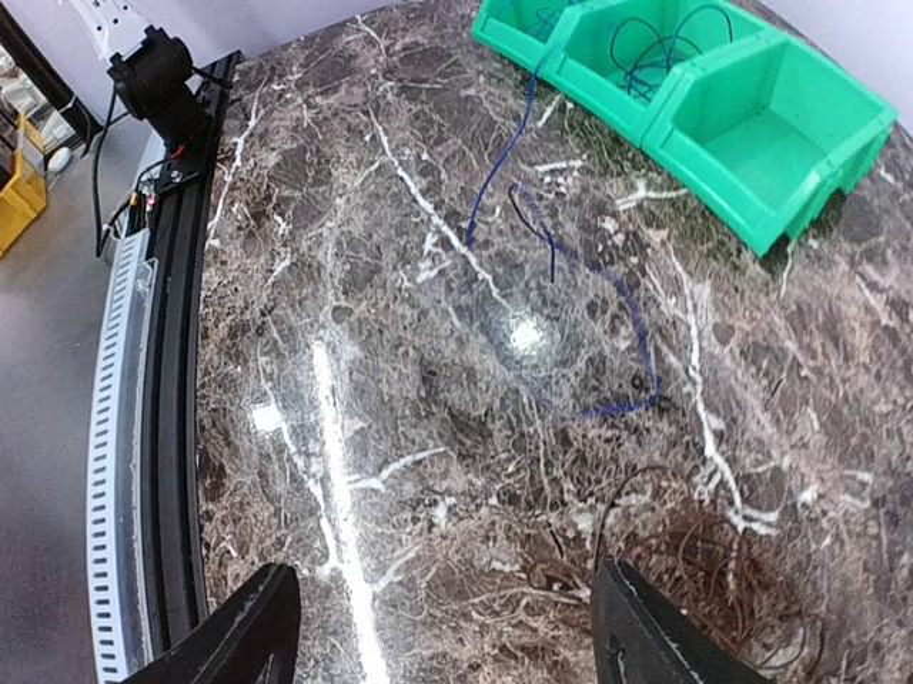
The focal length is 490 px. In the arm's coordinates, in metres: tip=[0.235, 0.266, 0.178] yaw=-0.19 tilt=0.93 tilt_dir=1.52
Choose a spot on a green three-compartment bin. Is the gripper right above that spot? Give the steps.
Green three-compartment bin: at (749, 114)
Going straight down, the gripper lands at: (504, 580)
Gap right in the picture ≈ 0.241 m
Gap up in the picture ≈ 0.335 m
Picture right, in the arm's axes = (cos(yaw), sin(yaw)) = (cos(-0.19), sin(-0.19)) = (0.982, -0.189)
Picture up, in the arm's axes = (-sin(yaw), cos(yaw)) = (0.189, 0.982)
Move = gap right × picture right + gap up × picture up = 0.241 × (0.982, -0.189) + 0.335 × (0.189, 0.982) = (0.300, 0.283) m
Goal = tip + move = (0.235, 0.266) + (0.300, 0.283) = (0.535, 0.549) m
Length of the move = √(0.300² + 0.283²) = 0.412 m
Lined up (within 0.02 m)? 0.412 ≥ 0.02, so no
